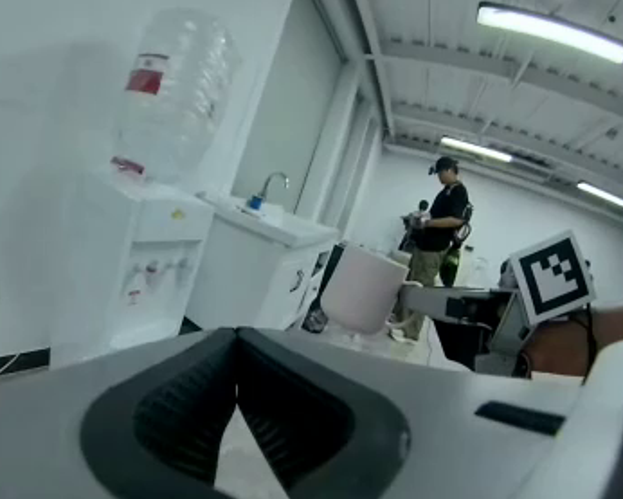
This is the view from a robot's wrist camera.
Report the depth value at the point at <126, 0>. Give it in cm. 48.2 cm
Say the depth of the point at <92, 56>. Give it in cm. 48.6 cm
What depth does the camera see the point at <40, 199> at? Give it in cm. 52.9 cm
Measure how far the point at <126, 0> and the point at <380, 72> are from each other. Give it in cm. 324.2 cm
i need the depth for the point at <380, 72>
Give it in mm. 3017 mm
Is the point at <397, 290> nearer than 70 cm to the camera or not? yes
